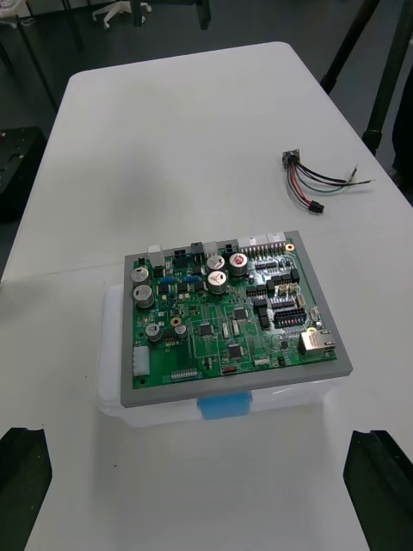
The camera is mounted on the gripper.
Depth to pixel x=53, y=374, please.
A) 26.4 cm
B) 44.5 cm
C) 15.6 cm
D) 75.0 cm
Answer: B
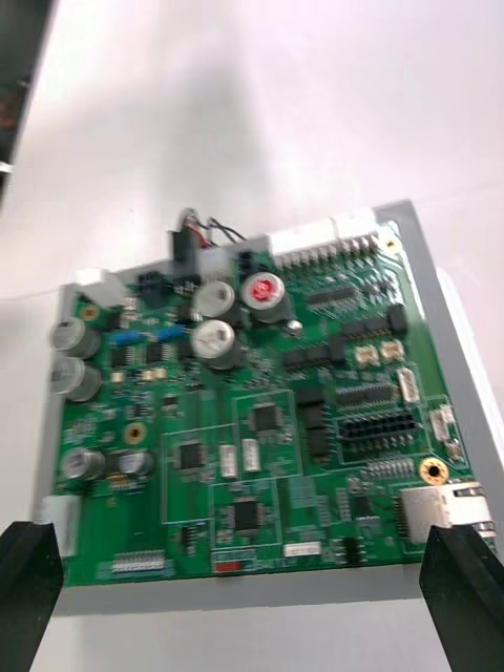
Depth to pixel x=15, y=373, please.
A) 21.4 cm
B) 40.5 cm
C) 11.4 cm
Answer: B
